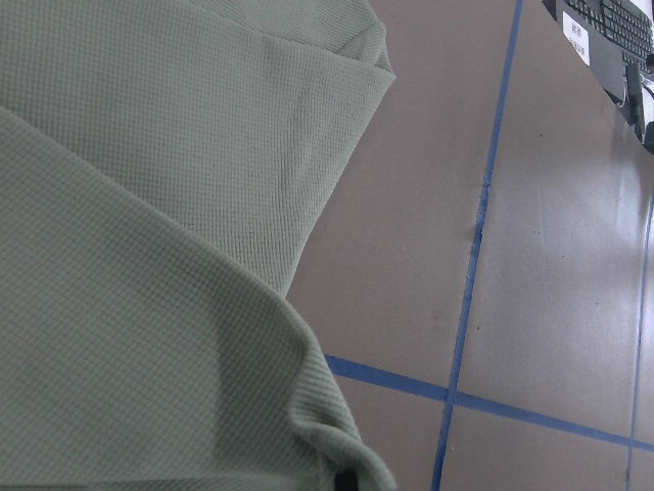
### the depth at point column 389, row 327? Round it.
32 cm.

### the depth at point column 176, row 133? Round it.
22 cm.

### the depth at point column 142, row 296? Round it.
20 cm.

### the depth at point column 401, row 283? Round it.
33 cm.

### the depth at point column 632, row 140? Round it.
65 cm.

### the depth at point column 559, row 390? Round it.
48 cm.

